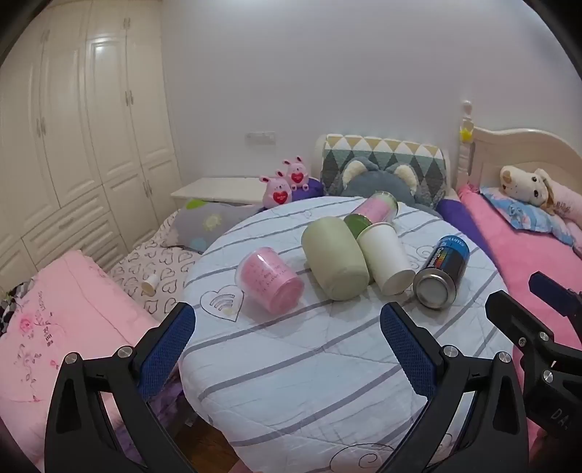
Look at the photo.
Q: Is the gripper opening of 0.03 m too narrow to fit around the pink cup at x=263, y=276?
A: yes
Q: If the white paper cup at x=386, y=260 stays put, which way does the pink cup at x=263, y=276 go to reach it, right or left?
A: right
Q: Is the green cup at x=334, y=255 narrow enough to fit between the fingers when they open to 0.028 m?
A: no
